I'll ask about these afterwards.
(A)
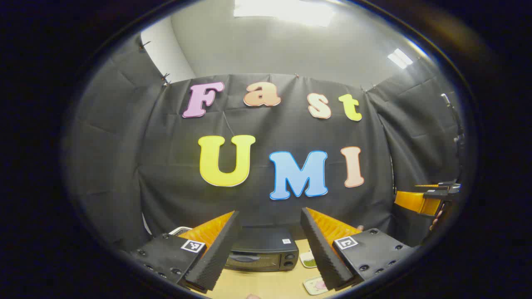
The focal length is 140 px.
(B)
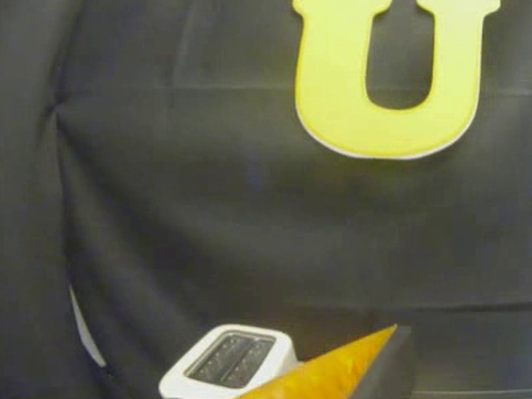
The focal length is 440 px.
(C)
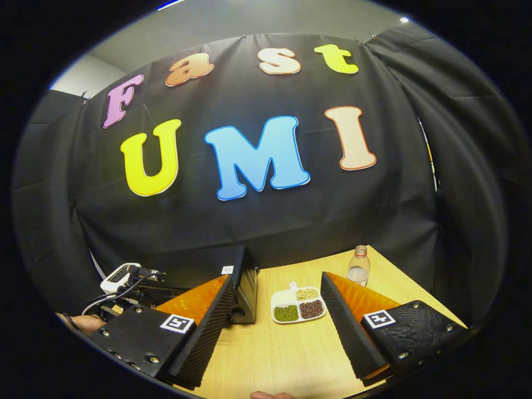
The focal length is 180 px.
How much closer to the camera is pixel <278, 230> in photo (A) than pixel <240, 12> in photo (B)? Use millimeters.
181
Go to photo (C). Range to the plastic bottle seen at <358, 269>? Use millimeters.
351
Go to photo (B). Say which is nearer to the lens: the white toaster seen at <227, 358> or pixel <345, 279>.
white toaster seen at <227, 358>
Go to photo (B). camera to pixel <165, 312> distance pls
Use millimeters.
869
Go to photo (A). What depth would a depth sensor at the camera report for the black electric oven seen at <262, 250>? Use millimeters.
367
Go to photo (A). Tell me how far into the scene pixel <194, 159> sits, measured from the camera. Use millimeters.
726
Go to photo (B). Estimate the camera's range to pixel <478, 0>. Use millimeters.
573
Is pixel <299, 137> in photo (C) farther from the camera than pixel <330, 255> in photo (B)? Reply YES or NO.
NO
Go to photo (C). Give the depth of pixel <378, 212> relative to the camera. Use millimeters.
618
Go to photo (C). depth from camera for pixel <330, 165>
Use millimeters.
583
